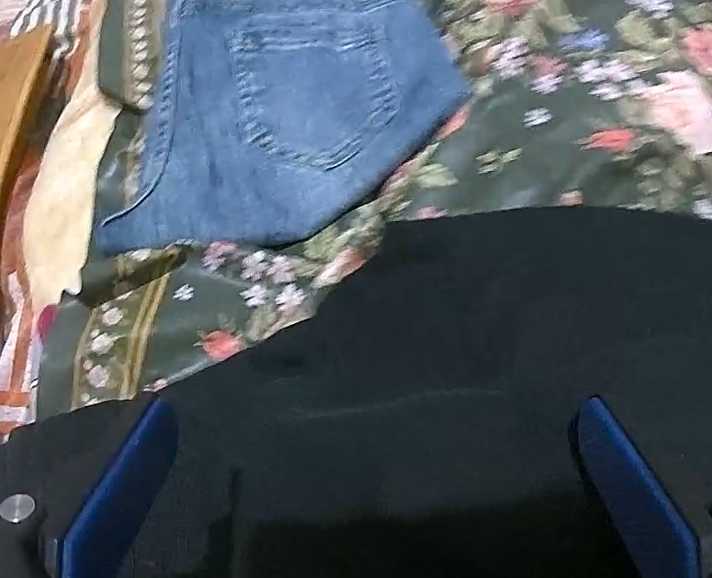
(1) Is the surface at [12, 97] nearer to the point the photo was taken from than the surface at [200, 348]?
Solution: Nope.
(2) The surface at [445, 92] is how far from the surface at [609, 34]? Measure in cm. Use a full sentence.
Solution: Measured in 3D, the distance from the surface at [609, 34] to the surface at [445, 92] is 10.4 cm.
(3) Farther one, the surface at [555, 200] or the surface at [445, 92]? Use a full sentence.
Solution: Between the surface at [555, 200] and the surface at [445, 92], the object deeper in the scene is the surface at [445, 92].
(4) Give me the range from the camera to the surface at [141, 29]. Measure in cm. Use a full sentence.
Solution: The range from the camera to the surface at [141, 29] is 40.0 cm.
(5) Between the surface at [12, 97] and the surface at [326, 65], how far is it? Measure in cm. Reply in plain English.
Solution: Straight-line distance, the surface at [326, 65] to the surface at [12, 97]: 34.6 cm.
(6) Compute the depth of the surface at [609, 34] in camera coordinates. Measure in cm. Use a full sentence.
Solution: The range from the camera to the surface at [609, 34] is 25.1 cm.
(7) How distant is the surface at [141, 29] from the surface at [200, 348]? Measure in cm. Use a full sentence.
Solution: The surface at [141, 29] lies at a distance from the surface at [200, 348] of about 30.2 cm.
